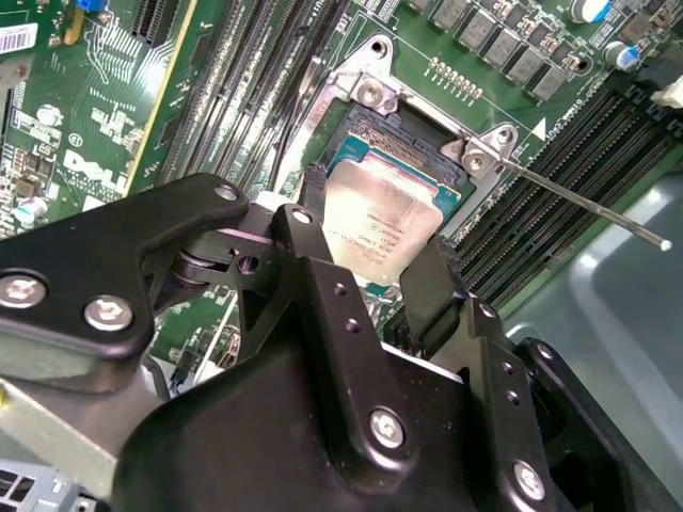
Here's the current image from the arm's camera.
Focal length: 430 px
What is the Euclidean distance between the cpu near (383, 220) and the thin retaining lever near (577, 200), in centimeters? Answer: That's roughly 5.9cm.
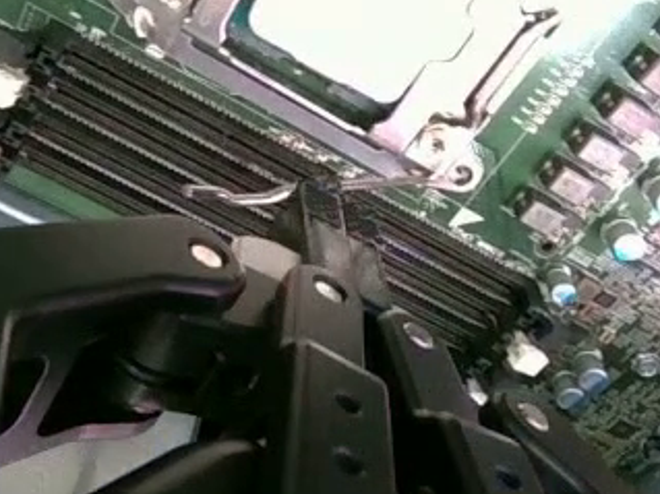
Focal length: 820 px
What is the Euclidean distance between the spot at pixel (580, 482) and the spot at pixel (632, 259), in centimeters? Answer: That's roughly 11.6cm.
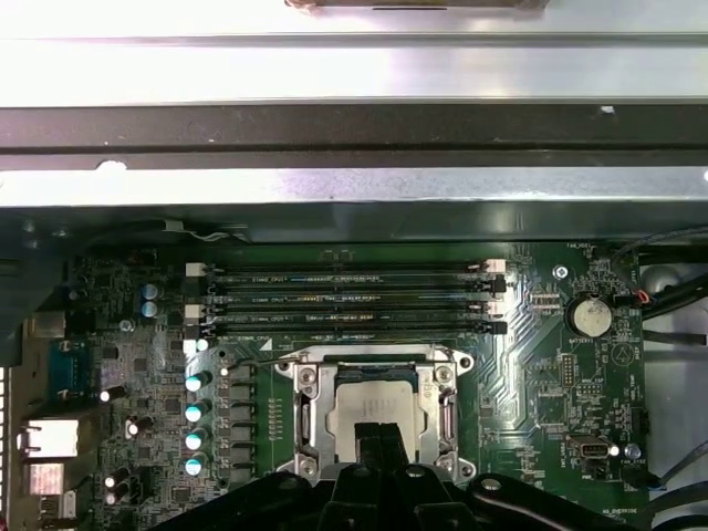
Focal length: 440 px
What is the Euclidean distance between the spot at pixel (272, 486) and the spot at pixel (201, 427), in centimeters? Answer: That's roughly 13.4cm.
